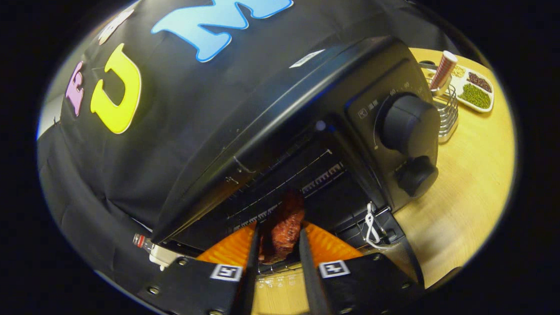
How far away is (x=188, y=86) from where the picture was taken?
1.101 feet

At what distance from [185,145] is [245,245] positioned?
46.4 centimetres

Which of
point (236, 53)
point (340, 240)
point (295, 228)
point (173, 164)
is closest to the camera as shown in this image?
point (340, 240)

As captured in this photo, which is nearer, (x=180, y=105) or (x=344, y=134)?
(x=344, y=134)

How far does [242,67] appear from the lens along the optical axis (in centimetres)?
33.0

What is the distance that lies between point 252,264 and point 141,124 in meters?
0.538

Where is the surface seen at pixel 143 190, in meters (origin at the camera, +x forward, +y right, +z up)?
(0.438, -0.525, -0.150)

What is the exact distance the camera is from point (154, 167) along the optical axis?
434 mm

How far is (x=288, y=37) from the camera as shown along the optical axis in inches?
11.00

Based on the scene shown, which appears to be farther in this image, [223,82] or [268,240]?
[223,82]

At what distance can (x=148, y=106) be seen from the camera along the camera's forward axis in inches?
13.08

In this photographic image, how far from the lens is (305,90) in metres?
0.062

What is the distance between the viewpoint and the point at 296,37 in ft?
0.917

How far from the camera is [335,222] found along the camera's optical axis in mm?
172

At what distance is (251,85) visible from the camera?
363mm

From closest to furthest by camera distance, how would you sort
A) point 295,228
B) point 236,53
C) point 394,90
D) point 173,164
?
point 394,90
point 295,228
point 236,53
point 173,164

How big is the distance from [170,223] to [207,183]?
82 mm

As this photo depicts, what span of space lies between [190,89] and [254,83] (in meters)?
0.177

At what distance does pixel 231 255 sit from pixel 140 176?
0.594 metres

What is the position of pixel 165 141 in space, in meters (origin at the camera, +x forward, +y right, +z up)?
(0.411, -0.363, 0.057)

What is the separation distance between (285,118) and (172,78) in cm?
44.0

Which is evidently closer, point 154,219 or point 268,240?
point 268,240

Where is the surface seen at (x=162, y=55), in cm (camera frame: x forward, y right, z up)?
(25.1, -31.1, 31.1)
